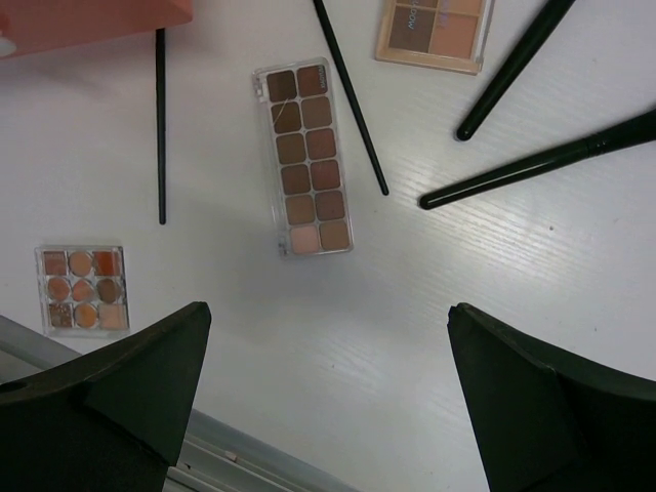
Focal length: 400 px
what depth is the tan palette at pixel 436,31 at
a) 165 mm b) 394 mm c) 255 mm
c) 255 mm
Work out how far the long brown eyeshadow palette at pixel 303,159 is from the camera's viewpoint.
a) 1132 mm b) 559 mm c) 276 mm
c) 276 mm
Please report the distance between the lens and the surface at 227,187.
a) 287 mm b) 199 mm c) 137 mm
a) 287 mm
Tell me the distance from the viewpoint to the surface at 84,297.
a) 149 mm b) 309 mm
b) 309 mm
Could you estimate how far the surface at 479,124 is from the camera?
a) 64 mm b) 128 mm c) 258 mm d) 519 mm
c) 258 mm
